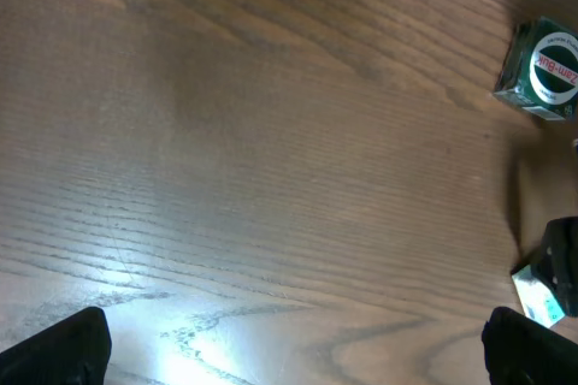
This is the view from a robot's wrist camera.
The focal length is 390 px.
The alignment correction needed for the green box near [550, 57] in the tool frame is 8.0 inches right and 1.3 inches up.
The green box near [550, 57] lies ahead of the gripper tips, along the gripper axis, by 10.0 inches.
